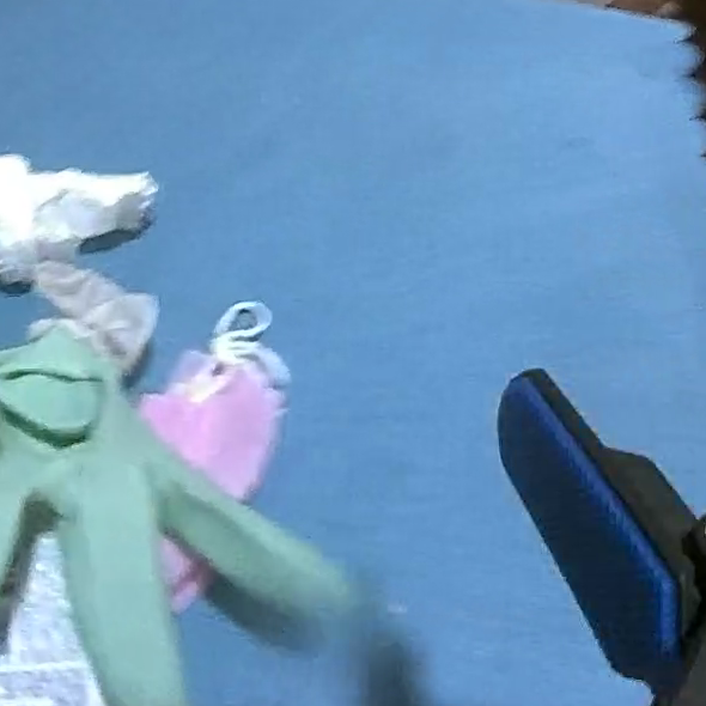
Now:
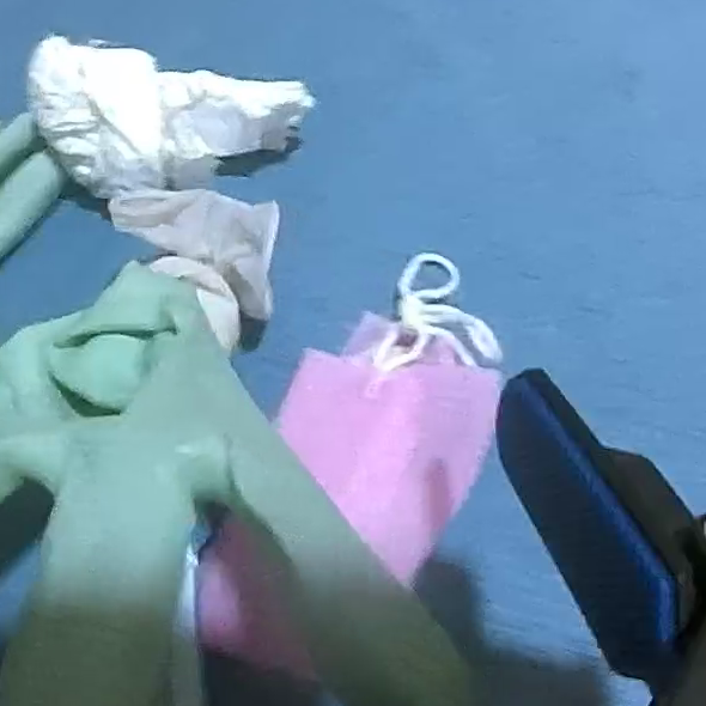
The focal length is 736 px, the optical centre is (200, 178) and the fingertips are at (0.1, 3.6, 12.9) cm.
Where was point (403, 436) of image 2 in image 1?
[208, 447]
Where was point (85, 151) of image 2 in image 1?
out of view
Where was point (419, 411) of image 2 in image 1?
[220, 427]
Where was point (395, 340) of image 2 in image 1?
[211, 370]
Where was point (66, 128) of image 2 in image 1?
out of view
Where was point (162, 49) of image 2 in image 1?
[39, 152]
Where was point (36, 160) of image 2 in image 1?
out of view
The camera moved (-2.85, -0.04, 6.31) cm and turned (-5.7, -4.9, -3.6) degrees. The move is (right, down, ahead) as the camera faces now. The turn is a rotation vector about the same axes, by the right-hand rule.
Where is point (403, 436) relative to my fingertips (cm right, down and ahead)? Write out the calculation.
Same point in image 1: (208, 447)
Lens distortion: too large to triangulate
Depth by eye ≈ 15.0 cm
Right of the camera ≈ 4.5 cm
Down from the camera ≈ 5.6 cm
From the fingertips = (right, down, depth) - fingertips = (4.5, 5.6, 15.0) - (0.1, 3.6, 12.9) = (4.4, 2.0, 2.1) cm
Is that point where the fingertips would close? no
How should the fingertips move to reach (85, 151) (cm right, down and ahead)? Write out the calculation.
Same point in image 1: out of view, so can't triangulate
Depth by eye ≈ 23.1 cm
Right of the camera = (x - centre x) × depth / focal length = (85 - 200) × 23.1 / 736 = -3.6 cm
Down from the camera = (y - centre y) × depth / focal length = (151 - 178) × 23.1 / 736 = -0.8 cm
From the fingertips = (right, down, depth) - fingertips = (-3.6, -0.8, 23.1) - (0.1, 3.6, 12.9) = (-3.7, -4.4, 10.2) cm
Is that point where the fingertips would close? no
